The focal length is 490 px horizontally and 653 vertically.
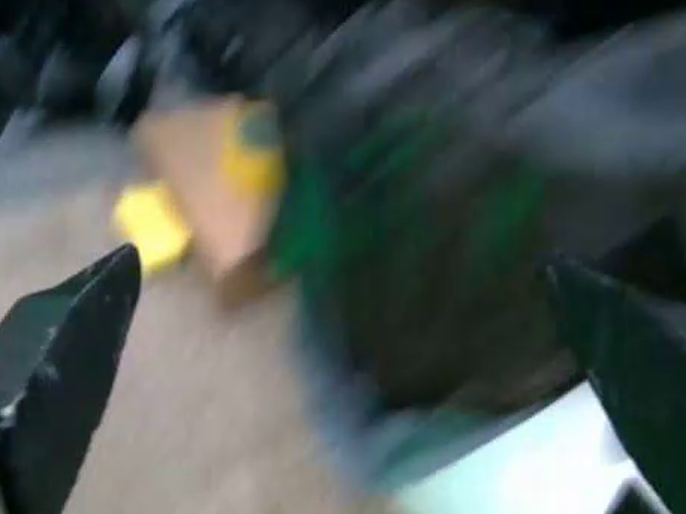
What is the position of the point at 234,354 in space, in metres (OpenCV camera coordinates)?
(-0.130, 0.086, 0.566)

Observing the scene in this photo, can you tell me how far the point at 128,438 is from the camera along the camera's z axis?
1.492 ft

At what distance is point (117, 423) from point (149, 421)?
0.03 meters

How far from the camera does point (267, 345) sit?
1.938ft

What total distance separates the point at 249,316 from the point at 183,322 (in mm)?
84

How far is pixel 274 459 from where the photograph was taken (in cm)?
49.4

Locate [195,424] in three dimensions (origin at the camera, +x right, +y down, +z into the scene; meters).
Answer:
(-0.153, 0.130, 0.487)

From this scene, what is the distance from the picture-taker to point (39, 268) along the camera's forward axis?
0.55 m

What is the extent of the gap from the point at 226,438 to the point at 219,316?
138 millimetres

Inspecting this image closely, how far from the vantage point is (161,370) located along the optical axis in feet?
1.70

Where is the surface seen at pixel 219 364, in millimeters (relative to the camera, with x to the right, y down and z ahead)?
(-144, 93, 548)

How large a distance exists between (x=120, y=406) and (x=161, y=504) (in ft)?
0.31

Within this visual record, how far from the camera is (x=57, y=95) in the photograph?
2.292 feet

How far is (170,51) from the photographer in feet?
2.94

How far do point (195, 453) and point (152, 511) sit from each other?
0.199 feet

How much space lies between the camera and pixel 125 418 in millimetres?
467

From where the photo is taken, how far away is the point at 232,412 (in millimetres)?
513
